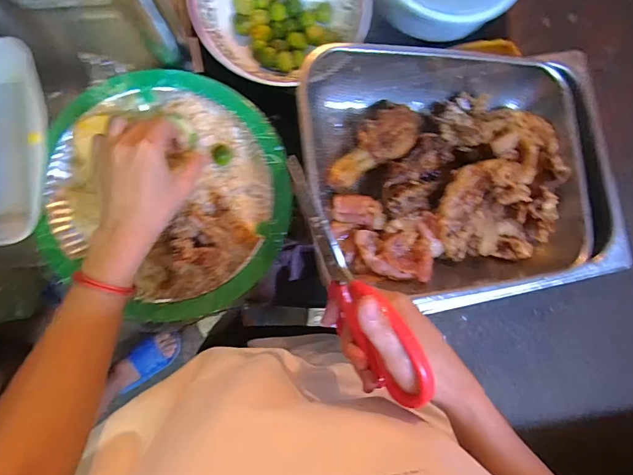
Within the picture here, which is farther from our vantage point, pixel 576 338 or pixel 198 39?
pixel 576 338

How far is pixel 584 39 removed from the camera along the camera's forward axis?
1238mm

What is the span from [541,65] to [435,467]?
44.7 centimetres

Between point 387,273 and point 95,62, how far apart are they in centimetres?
35.2

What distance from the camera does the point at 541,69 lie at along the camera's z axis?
1.503 feet

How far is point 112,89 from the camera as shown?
416mm

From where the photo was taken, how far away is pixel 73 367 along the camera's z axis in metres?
0.281

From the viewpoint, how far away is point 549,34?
1273 mm

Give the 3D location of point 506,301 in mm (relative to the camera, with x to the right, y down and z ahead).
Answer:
(605, 203, 1257)

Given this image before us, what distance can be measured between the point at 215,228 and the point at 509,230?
338 mm

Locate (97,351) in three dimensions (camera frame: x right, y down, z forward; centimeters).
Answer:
(-16.0, 8.3, 29.9)

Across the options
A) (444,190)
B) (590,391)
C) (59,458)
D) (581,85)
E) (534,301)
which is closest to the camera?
(59,458)

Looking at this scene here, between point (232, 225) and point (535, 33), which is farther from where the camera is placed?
point (535, 33)

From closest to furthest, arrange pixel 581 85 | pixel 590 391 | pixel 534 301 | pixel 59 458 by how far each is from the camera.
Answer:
pixel 59 458 < pixel 581 85 < pixel 534 301 < pixel 590 391

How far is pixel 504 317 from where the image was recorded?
1264 mm

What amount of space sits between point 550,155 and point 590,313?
112.2cm

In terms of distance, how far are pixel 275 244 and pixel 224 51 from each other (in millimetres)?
238

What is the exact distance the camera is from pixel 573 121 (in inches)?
18.11

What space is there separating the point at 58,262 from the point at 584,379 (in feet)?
5.637

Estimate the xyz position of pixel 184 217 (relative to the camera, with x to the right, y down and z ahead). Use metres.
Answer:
(-0.130, -0.020, 0.399)

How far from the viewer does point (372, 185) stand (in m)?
0.439

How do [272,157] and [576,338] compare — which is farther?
[576,338]

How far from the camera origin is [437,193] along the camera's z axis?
42.1 cm
